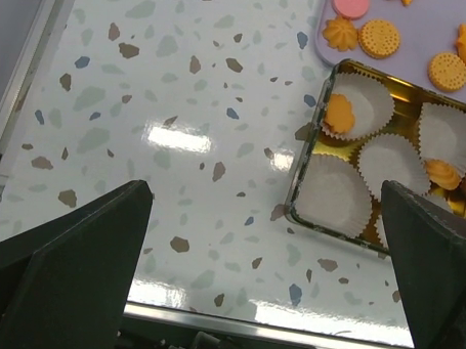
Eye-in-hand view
<question>The small orange cookie near (447,70) wider than 3 centimetres?</question>
<answer>yes</answer>
<question>in the photo, does the gold tin near (408,95) have to go down or up to get to the lilac tray near (447,1)?</question>
<answer>up</answer>
<question>Toward the small orange cookie near (447,70) in the image: is the lilac tray near (447,1) moved up or down?</question>
<answer>down</answer>
<question>Which way must the small orange cookie near (447,70) move to be centred horizontally in the photo, right or left?</question>
<answer>left</answer>
